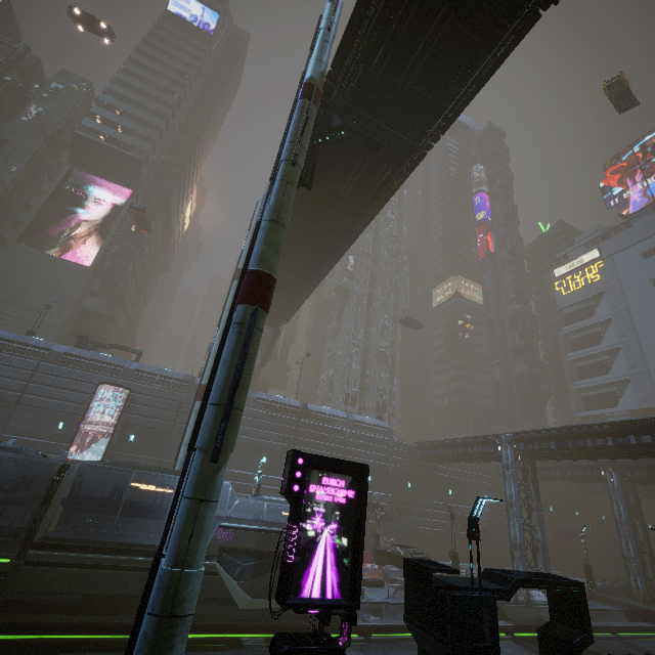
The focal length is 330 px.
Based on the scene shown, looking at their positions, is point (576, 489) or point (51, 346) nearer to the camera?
point (51, 346)

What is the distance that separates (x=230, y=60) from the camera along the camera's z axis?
7438 cm

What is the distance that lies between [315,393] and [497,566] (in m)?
39.1

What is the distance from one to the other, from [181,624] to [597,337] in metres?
80.0

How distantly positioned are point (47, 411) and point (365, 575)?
28.6 metres

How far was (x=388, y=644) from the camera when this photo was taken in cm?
1634

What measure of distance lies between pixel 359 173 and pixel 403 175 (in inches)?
99.8

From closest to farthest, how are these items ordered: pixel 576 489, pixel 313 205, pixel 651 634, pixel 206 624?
1. pixel 206 624
2. pixel 313 205
3. pixel 651 634
4. pixel 576 489

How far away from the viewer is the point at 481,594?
27.3 ft

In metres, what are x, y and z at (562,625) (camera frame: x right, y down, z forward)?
(7.24, 9.19, 10.09)

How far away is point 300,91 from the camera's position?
496 inches

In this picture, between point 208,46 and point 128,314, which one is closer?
point 128,314

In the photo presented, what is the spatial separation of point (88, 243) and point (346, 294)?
166 feet

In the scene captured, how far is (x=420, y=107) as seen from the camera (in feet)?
45.6

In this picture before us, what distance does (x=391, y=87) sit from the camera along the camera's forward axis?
43.8 ft

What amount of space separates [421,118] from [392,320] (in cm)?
5460

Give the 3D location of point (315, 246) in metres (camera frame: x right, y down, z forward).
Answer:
(-0.81, -5.62, 22.62)

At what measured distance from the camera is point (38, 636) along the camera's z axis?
39.5 ft

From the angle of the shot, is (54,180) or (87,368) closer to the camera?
(87,368)

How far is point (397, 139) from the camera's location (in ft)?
50.0

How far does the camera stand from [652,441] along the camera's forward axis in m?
20.7

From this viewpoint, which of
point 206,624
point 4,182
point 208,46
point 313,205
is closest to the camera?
point 206,624

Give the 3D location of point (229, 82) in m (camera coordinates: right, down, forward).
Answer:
(-21.77, -54.59, 72.94)
